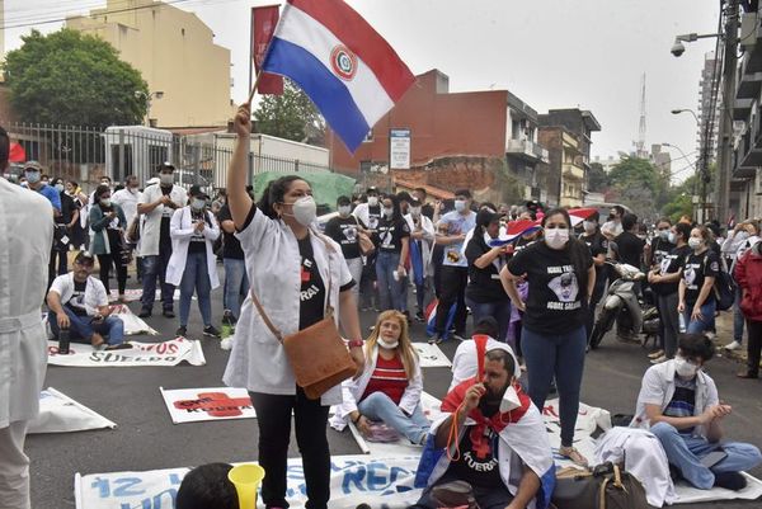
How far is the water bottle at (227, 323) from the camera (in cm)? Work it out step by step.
Edges: (227, 309), (226, 337)
Real span ≈ 32.8 cm
Span in the image = √((227 - 226)² + (337 - 309)²) = 28 px
Focal length ≈ 700 px
Distance = focal length · real span / span in the image = 700 · 32.8 / 28 = 820.0 cm
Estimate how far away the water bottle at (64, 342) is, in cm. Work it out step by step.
Edges: (64, 327), (64, 354)
Real span ≈ 27.2 cm
Span in the image = 354 - 327 = 27 px
Distance = focal length · real span / span in the image = 700 · 27.2 / 27 = 705.2 cm
